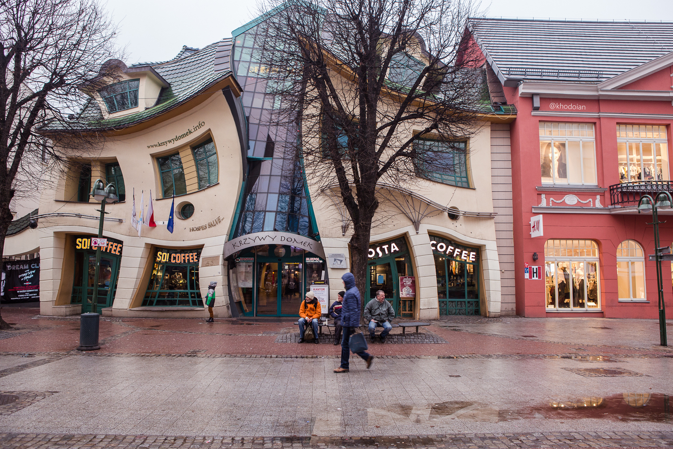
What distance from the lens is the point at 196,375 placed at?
7539 millimetres

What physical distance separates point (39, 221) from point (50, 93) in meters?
6.89

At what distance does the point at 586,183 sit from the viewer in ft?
59.5

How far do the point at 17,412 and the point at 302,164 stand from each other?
12.2 meters

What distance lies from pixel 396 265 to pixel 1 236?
13.6m

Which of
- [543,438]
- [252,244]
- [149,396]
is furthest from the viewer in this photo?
[252,244]

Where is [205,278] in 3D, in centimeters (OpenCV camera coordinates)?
(-506, 208, 1667)

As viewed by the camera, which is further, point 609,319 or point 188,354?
point 609,319

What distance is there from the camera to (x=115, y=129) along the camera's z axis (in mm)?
17953

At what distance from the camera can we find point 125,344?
1079 centimetres

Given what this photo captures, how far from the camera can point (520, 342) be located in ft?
38.2

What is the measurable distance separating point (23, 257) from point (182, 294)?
9390 millimetres

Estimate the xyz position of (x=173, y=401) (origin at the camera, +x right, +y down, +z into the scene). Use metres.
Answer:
(-2.24, 2.43, 5.93)

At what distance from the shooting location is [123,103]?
19688 millimetres

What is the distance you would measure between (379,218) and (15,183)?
1931 cm

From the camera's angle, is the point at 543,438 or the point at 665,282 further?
the point at 665,282

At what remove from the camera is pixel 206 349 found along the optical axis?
33.6 ft

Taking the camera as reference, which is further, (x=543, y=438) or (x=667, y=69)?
(x=667, y=69)

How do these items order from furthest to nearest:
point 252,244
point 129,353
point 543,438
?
point 252,244
point 129,353
point 543,438

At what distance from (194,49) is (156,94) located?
5.84m

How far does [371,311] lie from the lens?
10961 mm

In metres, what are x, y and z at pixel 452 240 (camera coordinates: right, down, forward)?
(4.81, 0.66, 17.88)

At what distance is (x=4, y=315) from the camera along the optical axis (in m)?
17.2
